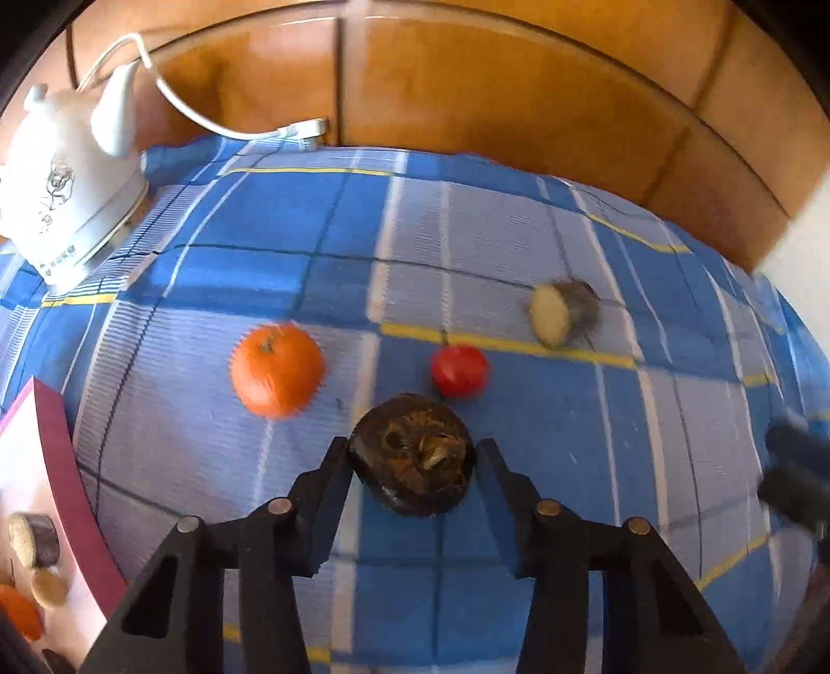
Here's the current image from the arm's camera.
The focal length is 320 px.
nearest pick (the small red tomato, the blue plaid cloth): the small red tomato
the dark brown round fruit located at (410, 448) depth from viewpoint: 10.5 centimetres
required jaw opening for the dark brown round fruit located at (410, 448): 4.2 centimetres
